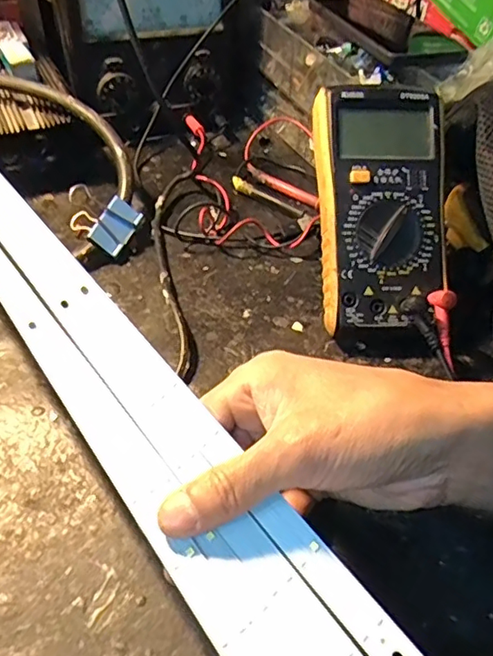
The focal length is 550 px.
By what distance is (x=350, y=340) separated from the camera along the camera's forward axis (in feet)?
1.22

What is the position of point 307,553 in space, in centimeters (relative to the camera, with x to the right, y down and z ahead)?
(2.5, 9.2, 22.8)

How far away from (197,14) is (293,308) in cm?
31.9

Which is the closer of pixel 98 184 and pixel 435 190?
pixel 435 190

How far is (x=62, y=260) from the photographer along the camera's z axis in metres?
0.33

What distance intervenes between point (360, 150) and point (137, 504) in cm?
26.1

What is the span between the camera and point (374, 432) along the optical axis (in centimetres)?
21.7

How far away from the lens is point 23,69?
19.36 inches

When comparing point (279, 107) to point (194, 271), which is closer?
point (194, 271)

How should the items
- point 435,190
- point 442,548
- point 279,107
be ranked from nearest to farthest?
point 442,548, point 435,190, point 279,107

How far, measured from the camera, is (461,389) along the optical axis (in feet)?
0.79

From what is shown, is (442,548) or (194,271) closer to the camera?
(442,548)

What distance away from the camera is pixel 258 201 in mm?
488

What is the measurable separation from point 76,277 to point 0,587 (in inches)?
6.38

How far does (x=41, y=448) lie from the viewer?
0.30 m

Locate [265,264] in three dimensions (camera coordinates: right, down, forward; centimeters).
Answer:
(1.5, -4.9, 42.7)

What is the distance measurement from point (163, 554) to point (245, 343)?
6.39 inches

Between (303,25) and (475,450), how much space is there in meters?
0.49

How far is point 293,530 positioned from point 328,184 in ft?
0.73

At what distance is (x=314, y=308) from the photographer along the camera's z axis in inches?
15.46

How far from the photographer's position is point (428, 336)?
337mm

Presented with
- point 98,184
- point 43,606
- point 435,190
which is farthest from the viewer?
point 98,184

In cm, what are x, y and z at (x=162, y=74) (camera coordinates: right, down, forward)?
(-8.0, -24.1, 51.8)
